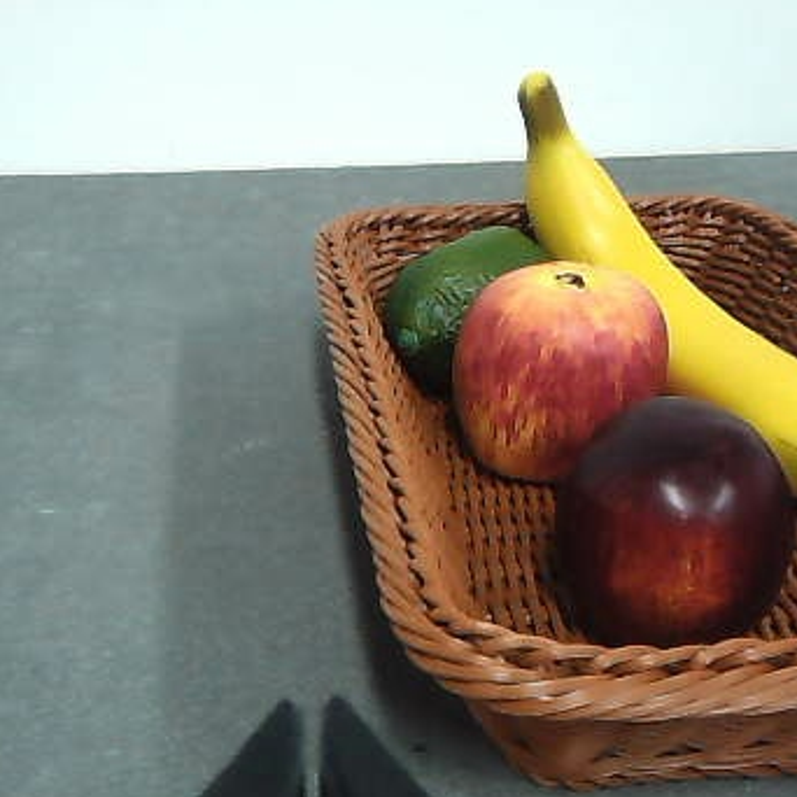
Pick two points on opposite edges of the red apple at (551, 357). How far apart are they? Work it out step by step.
Real span ≈ 7.4 cm
Opposite edges: (464, 433), (638, 282)
Span in the image = √((638 − 464)² + (433 − 282)²) = 230 px
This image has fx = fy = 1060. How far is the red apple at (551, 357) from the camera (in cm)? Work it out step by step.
Depth = focal length × real span / span in the image = 1060 × 7.4 / 230 = 34.1 cm
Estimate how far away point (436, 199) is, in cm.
65.5
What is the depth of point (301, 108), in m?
0.690
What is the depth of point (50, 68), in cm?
66.1
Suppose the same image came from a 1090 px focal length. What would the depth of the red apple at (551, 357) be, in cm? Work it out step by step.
Depth = focal length × real span / span in the image = 1090 × 7.4 / 230 = 35.1 cm
